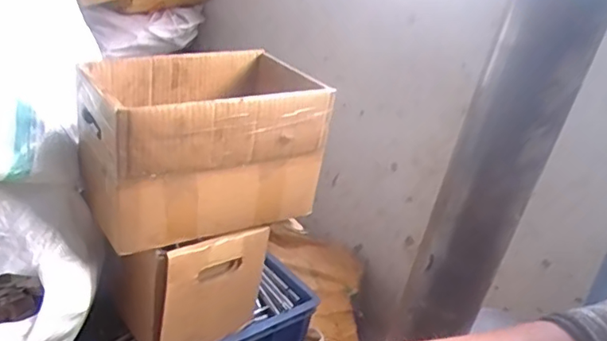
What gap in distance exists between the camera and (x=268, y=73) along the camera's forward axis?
897 mm

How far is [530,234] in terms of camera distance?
106.1 cm

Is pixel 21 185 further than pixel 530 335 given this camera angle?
Yes

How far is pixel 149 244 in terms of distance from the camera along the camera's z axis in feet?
2.314

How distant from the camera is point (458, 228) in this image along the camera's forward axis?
1.509ft

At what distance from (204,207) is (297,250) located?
586 millimetres

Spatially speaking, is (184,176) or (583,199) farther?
(583,199)

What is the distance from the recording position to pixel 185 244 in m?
0.734

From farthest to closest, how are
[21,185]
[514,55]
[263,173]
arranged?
[263,173] > [21,185] > [514,55]

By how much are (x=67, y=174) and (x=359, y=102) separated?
72.2 cm

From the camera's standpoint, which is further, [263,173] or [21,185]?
[263,173]

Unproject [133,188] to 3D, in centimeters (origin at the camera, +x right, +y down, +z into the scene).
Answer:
(-20.5, 2.2, 65.0)

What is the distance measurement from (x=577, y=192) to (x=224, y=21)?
2.942ft

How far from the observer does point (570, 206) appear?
99.5 cm

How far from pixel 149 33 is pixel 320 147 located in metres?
0.782

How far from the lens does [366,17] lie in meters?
1.240

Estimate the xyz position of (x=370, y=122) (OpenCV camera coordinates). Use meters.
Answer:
(0.141, -0.103, 1.260)

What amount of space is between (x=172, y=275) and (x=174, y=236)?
53 millimetres

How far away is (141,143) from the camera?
62.2cm

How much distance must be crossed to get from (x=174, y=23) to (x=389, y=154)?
2.159 feet

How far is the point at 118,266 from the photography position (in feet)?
2.507

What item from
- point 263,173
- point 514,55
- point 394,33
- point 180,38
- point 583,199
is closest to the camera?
point 514,55

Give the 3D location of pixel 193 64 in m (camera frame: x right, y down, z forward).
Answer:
(-0.164, -0.157, 0.823)
